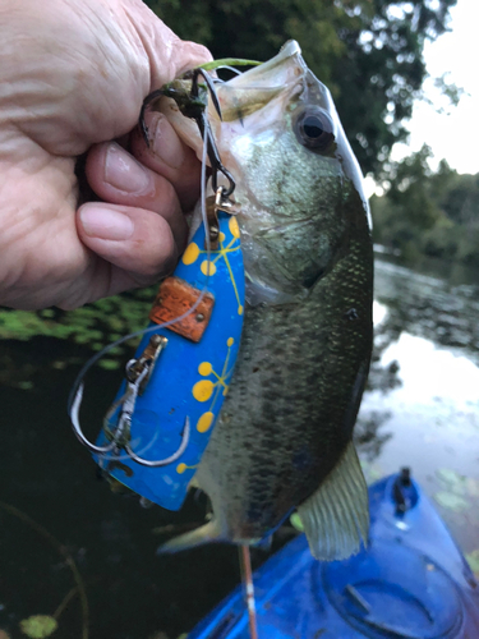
how long is the thing, the fishing lure @ [180, 341]
A rough figure will do. Spell it out. Answer: One hundred fifteen millimetres.
how wide the treble hook @ [128, 408] is? A rough figure will do. Spell it out. Answer: Thirty-one millimetres.
How far does the camera sit from the treble hook @ [128, 408]? A rough figure will do. Spell it out. Answer: One hundred forty-four millimetres.
